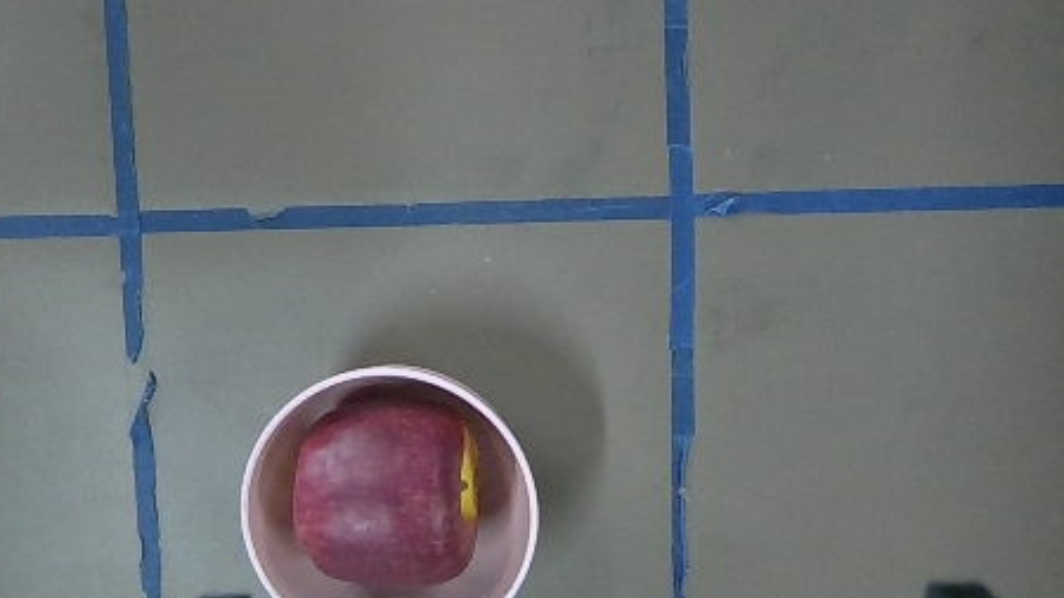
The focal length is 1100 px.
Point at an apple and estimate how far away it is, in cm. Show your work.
Pixel: (384, 488)
Endpoints: (385, 398), (385, 585)
Size in pixels = 585 − 398 = 187 px
Actual size ≈ 7.4 cm
Distance from the camera = focal length × actual size ÷ size in pixels = 1100 × 7.4 ÷ 187 = 43.5 cm
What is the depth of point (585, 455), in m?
0.487
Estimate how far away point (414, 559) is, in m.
0.433
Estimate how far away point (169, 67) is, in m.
0.479
